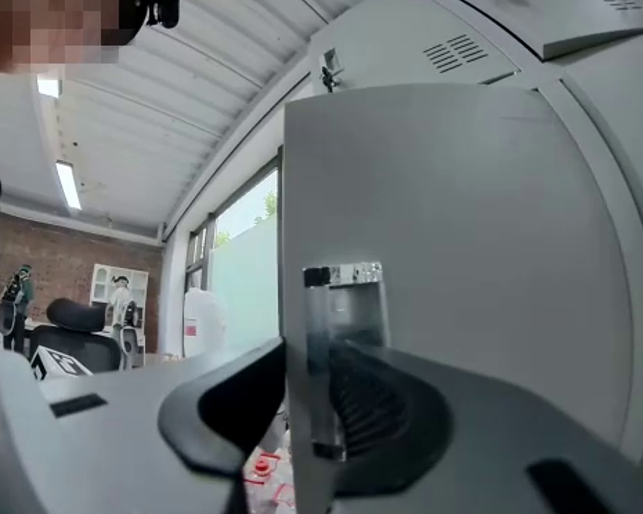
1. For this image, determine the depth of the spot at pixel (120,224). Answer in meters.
roughly 3.062m
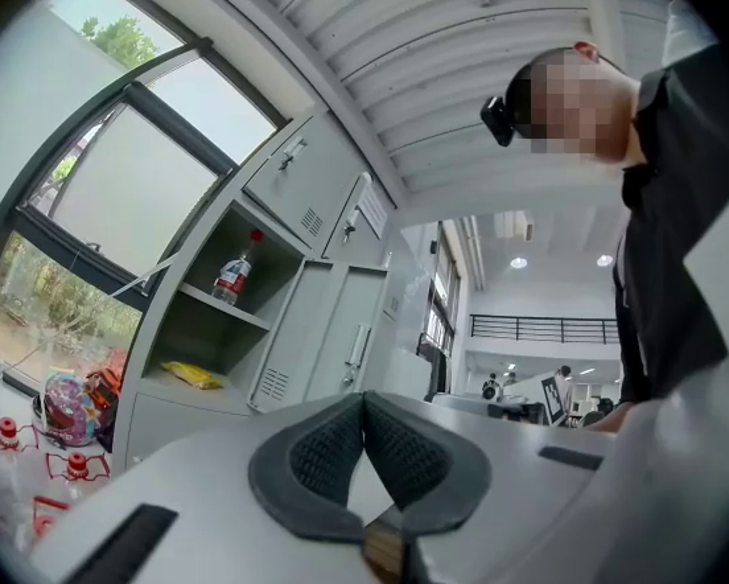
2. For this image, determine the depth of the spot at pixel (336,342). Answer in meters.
roughly 0.441m
